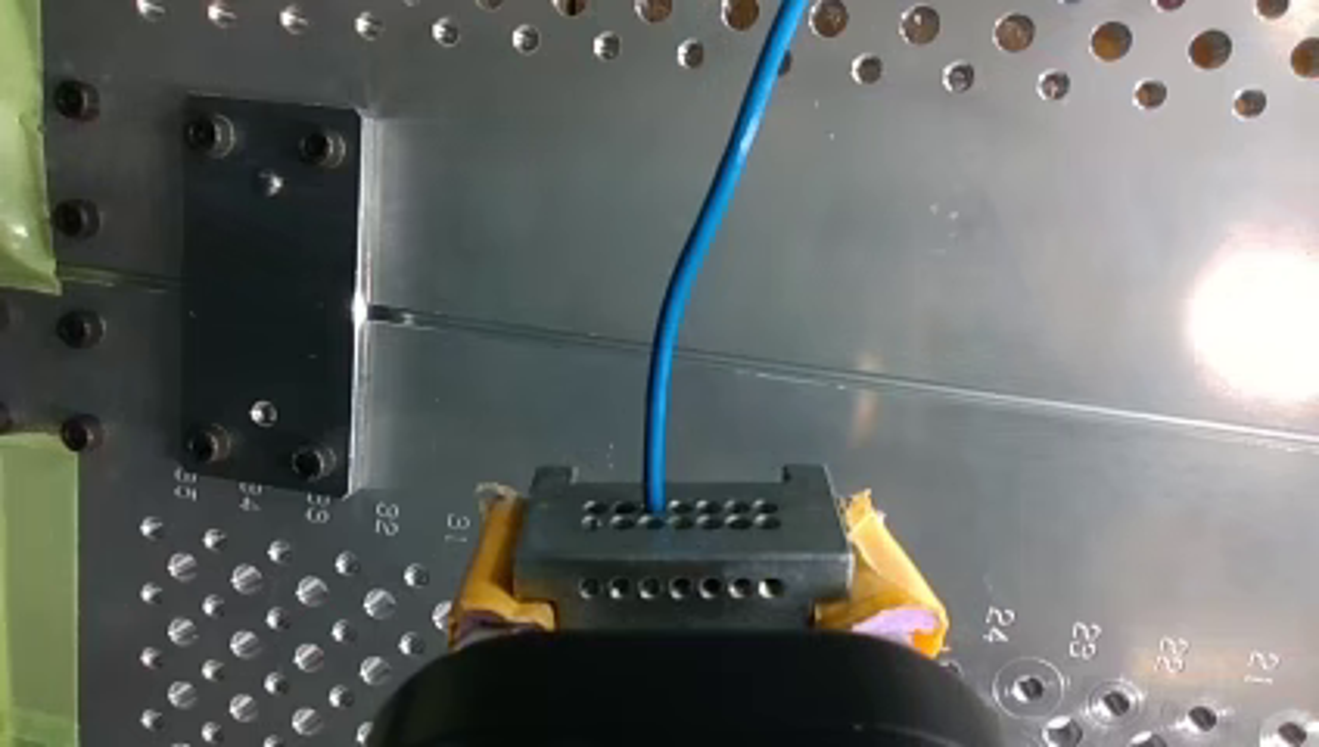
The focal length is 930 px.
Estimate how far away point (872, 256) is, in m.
0.218
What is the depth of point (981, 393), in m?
0.220
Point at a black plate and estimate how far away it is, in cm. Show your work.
Location: (269, 297)
Edge pixels: (260, 484), (273, 105)
Size in pixels = √((273 − 260)² + (484 − 105)²) = 379 px
Physical size ≈ 9.8 cm
Distance = focal length × physical size / size in pixels = 930 × 9.8 / 379 = 24.0 cm
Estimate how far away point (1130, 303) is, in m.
0.211
